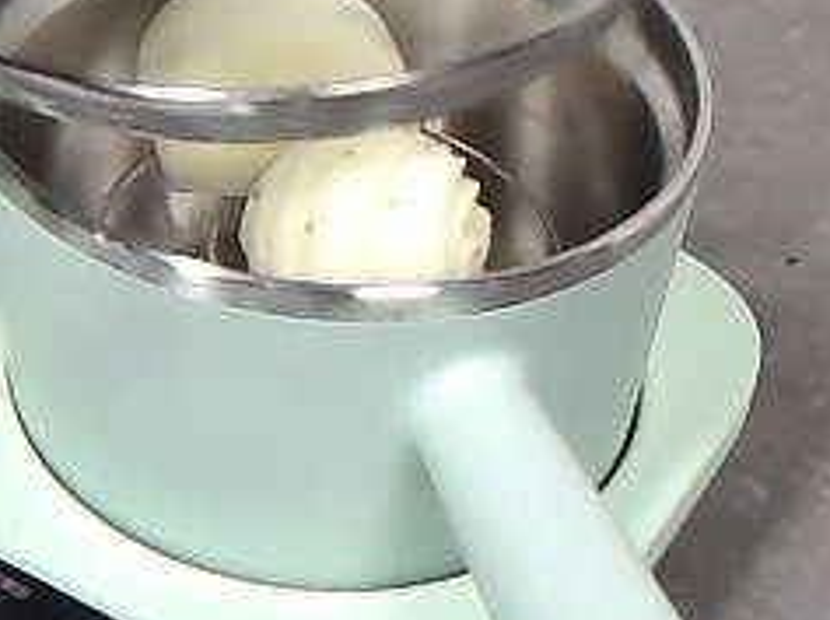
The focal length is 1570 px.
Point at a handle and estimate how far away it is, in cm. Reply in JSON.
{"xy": [551, 586], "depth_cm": 27.1}
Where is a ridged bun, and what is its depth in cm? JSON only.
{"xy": [365, 215], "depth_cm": 33.1}
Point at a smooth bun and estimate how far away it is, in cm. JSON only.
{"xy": [271, 40], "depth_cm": 35.5}
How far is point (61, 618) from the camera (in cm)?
32.9
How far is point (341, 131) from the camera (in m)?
0.313
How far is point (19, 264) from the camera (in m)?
0.310
